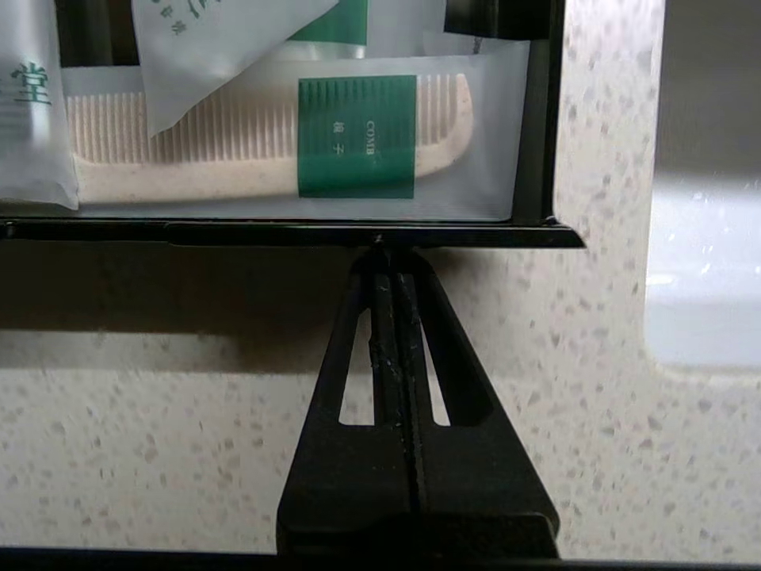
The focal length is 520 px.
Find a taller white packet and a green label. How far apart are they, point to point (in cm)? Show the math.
Taller white packet: pixel (204, 36), depth ≈ 11.1 cm
Green label: pixel (358, 109), depth ≈ 11.8 cm
Gap across the image ≈ 3.6 cm
Depth gap = 11.8 - 11.1 = 0.7 cm
Straight-line distance = sqrt(gap across the image^2 + depth gap^2) = sqrt(3.6^2 + 0.7^2) = 3.7 cm
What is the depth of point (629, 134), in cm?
15.2
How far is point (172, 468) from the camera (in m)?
0.166
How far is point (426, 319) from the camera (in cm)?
11.6
